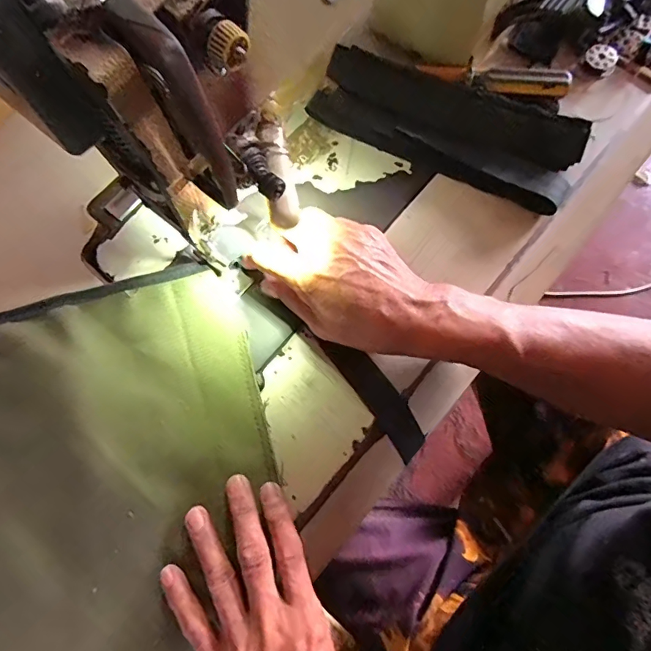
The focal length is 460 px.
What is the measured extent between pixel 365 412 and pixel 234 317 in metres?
0.123

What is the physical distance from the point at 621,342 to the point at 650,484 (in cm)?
23.7

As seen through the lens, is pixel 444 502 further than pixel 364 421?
Yes

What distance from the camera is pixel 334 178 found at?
0.392 meters

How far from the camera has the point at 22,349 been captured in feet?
1.140

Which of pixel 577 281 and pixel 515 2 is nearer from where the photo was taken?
pixel 515 2

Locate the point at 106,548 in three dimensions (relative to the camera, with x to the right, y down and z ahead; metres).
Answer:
(-0.147, 0.150, 0.312)

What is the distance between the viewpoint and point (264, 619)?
0.900 feet

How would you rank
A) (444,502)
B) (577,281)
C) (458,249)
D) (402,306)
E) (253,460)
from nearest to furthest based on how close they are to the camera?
1. (402,306)
2. (253,460)
3. (458,249)
4. (444,502)
5. (577,281)

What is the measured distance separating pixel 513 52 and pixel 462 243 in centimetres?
19.7

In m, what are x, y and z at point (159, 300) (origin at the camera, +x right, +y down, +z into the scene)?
(-0.129, -0.020, 0.363)

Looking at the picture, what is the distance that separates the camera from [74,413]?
33.2 cm

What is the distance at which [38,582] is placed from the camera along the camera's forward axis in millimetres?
308

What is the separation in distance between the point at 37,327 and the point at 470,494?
17.74 inches

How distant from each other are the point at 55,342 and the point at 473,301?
30.4 centimetres

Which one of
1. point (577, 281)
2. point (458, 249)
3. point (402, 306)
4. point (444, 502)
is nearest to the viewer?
point (402, 306)

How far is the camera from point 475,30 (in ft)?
1.253

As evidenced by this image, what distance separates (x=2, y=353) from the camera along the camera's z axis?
13.69 inches

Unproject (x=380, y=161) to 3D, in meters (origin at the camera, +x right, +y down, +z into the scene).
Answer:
(0.047, -0.139, 0.395)

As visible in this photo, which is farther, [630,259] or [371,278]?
[630,259]

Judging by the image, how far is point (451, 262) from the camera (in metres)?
0.367

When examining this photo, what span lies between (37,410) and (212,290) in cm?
15.2

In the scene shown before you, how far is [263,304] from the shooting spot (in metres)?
0.362
